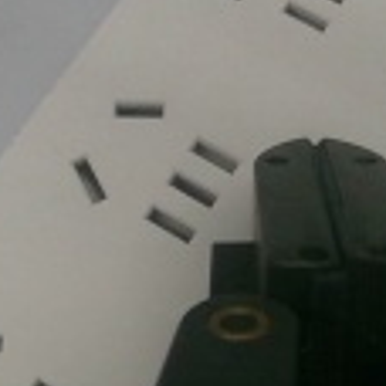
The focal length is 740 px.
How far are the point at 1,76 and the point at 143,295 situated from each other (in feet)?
0.220

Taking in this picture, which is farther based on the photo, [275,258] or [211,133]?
[211,133]

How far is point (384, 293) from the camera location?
7.3 cm

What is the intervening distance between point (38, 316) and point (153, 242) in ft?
0.063

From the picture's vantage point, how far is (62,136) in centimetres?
11.4

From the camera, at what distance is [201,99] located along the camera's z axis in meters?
0.116

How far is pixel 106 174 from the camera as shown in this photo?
11.2 centimetres

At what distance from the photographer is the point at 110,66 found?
0.117 m

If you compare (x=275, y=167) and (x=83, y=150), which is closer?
(x=275, y=167)

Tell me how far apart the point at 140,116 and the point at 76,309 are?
0.101 feet

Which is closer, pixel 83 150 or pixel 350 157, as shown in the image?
pixel 350 157

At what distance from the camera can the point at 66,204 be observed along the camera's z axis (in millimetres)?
110

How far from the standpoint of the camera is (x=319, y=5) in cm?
12.1

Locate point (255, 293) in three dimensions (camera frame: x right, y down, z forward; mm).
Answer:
(7, 11, 83)

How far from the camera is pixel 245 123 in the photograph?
11.4 cm

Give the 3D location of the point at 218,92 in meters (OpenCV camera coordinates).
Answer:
(0.004, -0.016, 0.116)

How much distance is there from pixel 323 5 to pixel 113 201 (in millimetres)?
48

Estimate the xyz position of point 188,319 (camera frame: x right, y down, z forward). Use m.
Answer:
(0.000, 0.012, 0.073)

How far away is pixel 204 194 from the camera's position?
11.1 centimetres

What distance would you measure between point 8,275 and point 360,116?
58 millimetres
